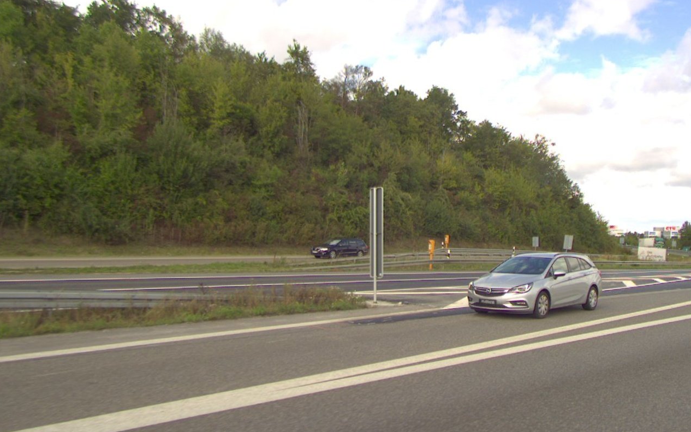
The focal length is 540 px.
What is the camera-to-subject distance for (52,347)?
8.27 m

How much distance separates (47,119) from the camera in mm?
41444

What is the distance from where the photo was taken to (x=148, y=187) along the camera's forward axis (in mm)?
39297

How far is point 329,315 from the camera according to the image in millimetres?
12141

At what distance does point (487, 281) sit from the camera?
12.6m

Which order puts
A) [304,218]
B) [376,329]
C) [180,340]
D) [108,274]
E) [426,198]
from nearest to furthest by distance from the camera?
1. [180,340]
2. [376,329]
3. [108,274]
4. [304,218]
5. [426,198]

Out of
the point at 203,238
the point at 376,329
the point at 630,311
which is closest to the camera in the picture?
the point at 376,329

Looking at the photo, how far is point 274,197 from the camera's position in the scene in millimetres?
47533

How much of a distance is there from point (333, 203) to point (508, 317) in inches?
1575

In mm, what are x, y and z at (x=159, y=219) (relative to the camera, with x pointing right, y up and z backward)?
(-13326, -272, -39937)

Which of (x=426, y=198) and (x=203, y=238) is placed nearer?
(x=203, y=238)

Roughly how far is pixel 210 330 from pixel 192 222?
106ft

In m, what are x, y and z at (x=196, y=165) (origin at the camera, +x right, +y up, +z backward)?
(-11.15, 3.67, -41.94)

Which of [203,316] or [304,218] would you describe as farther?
[304,218]

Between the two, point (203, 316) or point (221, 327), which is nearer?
point (221, 327)

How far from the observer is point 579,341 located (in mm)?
8548

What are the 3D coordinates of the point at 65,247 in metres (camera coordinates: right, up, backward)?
(-16.76, -1.85, -33.48)

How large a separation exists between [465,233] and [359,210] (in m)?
19.8

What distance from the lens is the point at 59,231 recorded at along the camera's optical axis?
34402mm

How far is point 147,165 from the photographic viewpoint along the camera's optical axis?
41.9 metres

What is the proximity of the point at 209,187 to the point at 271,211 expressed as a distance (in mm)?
5325

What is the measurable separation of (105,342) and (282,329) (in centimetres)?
297

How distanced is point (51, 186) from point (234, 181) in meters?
14.0
